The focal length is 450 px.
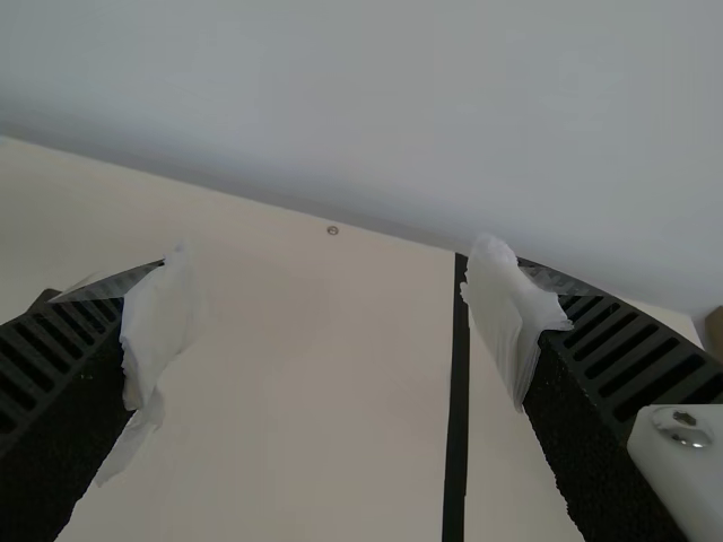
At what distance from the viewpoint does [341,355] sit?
448 mm

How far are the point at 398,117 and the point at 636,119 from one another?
0.830ft

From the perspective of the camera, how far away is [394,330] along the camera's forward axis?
480mm

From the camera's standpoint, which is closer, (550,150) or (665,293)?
(550,150)

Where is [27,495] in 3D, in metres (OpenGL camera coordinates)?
(-0.050, -0.033, -0.065)

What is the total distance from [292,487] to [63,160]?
1.609 ft

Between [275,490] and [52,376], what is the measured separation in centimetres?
32.9

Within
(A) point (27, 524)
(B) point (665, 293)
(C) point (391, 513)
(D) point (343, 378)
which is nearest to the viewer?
(A) point (27, 524)

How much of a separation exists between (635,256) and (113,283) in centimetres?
65.5

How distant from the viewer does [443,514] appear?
1.207 feet

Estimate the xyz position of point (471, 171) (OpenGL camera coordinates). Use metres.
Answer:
(0.134, 0.121, -0.541)

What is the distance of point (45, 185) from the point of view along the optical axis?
521 millimetres

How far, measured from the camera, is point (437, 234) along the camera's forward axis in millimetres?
614

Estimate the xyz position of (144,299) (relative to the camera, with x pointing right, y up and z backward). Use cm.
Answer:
(-4.3, -0.6, -8.8)

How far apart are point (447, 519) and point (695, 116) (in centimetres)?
46.4

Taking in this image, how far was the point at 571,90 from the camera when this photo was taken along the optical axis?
17.87 inches

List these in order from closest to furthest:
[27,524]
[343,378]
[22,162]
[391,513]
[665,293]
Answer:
[27,524], [391,513], [343,378], [22,162], [665,293]

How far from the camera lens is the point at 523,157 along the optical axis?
51.7cm

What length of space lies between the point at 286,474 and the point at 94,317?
325mm

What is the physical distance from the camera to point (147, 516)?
0.328 metres

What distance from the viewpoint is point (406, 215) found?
1.971 ft

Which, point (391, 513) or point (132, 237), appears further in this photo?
point (132, 237)

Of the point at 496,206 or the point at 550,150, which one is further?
the point at 496,206
